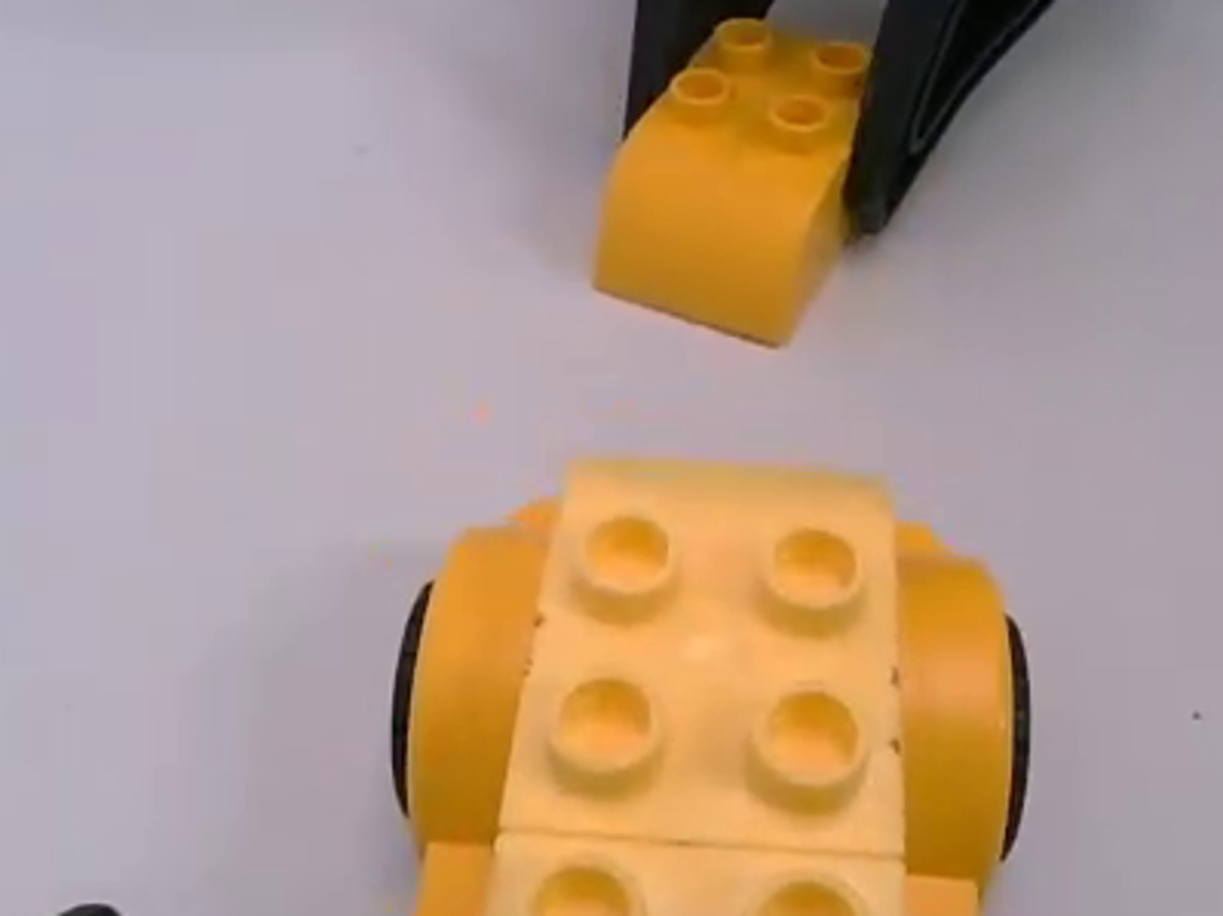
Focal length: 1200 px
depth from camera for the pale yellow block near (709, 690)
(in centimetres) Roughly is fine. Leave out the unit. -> 10
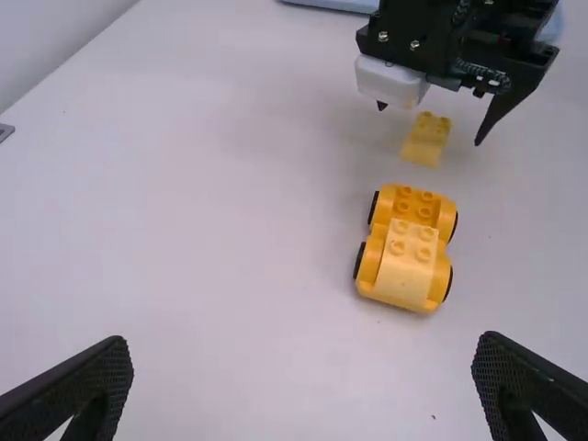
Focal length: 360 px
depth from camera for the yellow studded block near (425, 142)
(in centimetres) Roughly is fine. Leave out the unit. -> 31
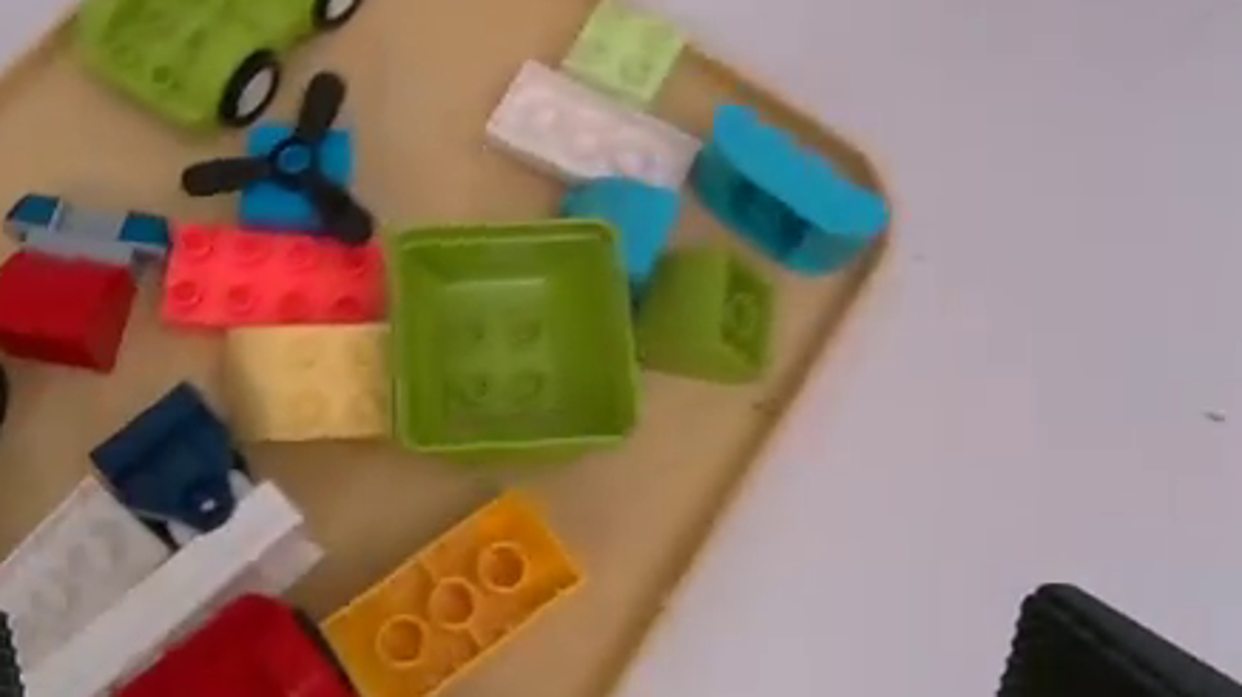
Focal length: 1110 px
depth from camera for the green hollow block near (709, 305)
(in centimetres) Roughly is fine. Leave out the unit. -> 33
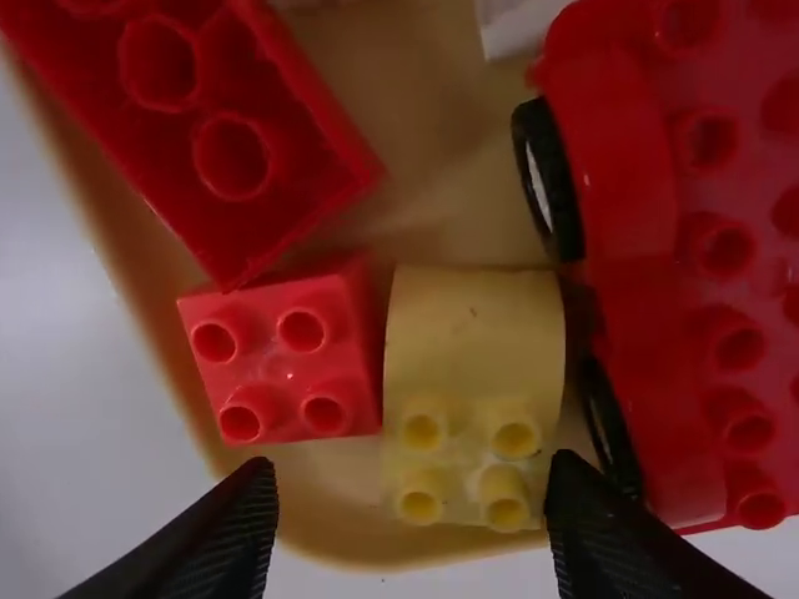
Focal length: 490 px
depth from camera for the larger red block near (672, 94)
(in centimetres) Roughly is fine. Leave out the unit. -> 7
